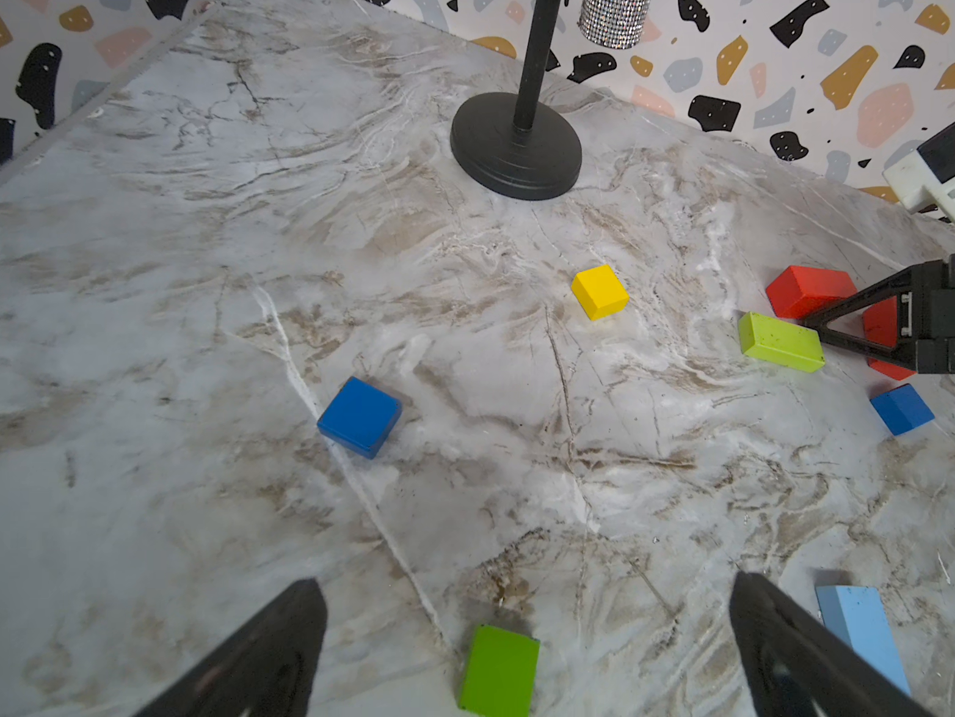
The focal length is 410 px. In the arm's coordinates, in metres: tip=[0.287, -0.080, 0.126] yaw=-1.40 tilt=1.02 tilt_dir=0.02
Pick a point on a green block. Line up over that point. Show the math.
Green block: at (500, 670)
Spot straight below the gripper: (465, 621)
Offset right in the picture ≈ 0.014 m
Offset up in the picture ≈ -0.017 m
Picture right, in the arm's axes = (cos(yaw), sin(yaw)) = (cos(-1.40), sin(-1.40)) = (0.170, -0.985)
Picture up, in the arm's axes = (-sin(yaw), cos(yaw)) = (0.985, 0.170)
Move = offset right × picture right + offset up × picture up = 0.014 × (0.170, -0.985) + (-0.017) × (0.985, 0.170) = (-0.014, -0.017) m
Goal = tip + move = (0.287, -0.080) + (-0.014, -0.017) = (0.273, -0.097) m
Length of the move = √((-0.014)² + (-0.017)²) = 0.022 m
Lined up already (within 0.02 m)? 0.022 ≥ 0.02, so no
